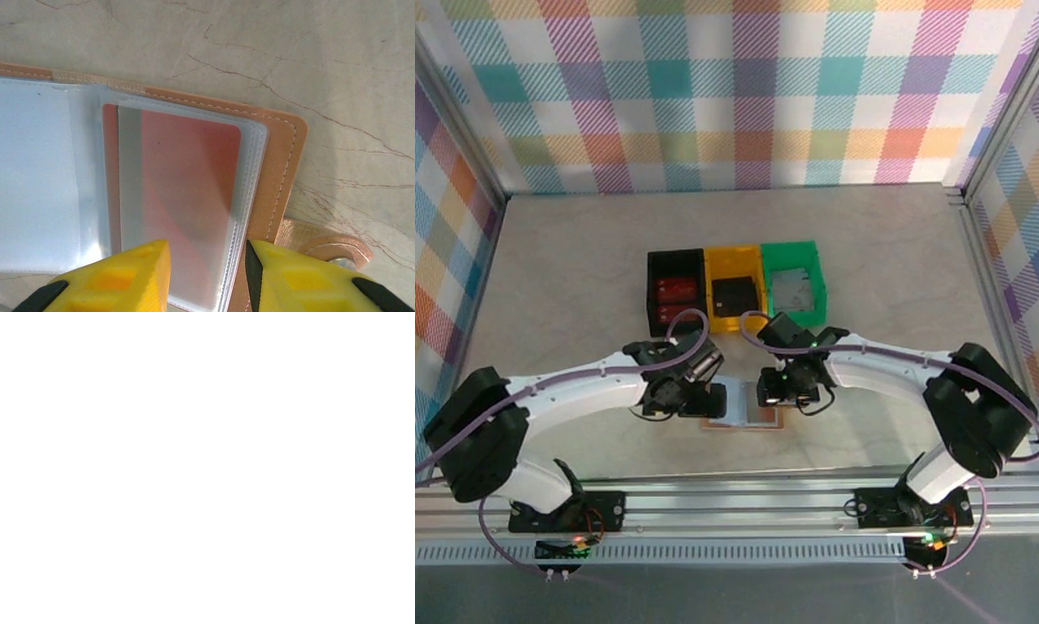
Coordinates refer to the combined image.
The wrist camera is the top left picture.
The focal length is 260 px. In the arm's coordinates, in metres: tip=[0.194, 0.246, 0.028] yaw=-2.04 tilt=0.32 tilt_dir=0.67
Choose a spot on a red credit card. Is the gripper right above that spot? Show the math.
Red credit card: at (189, 183)
Spot straight below the gripper: (216, 234)
Error right in the image ≈ -0.010 m
Error up in the image ≈ 0.022 m
Image right, in the arm's axes = (cos(yaw), sin(yaw)) = (cos(-2.04), sin(-2.04)) = (-0.452, -0.892)
Image up, in the arm's axes = (-sin(yaw), cos(yaw)) = (0.892, -0.452)
Move = error right · image right + error up · image up = -0.010 · (-0.452, -0.892) + 0.022 · (0.892, -0.452) = (0.024, -0.001) m
Target = tip + move = (0.194, 0.246) + (0.024, -0.001) = (0.218, 0.245) m
Length of the move = √(0.024² + (-0.001)²) = 0.024 m
Lined up (within 0.02 m)? 0.024 ≥ 0.02, so no
